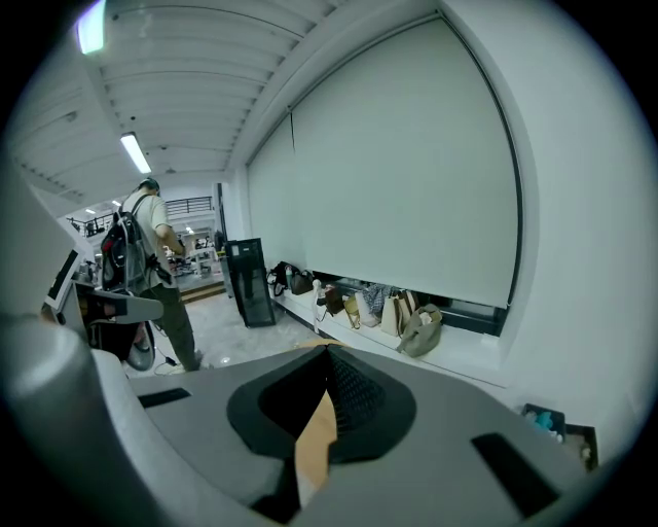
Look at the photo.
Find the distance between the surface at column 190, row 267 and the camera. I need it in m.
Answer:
3.94 metres
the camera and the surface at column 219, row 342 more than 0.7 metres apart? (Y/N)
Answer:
Y
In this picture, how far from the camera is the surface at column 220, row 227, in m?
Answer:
5.08 metres
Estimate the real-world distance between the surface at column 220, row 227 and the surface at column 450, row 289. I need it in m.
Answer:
6.62 metres
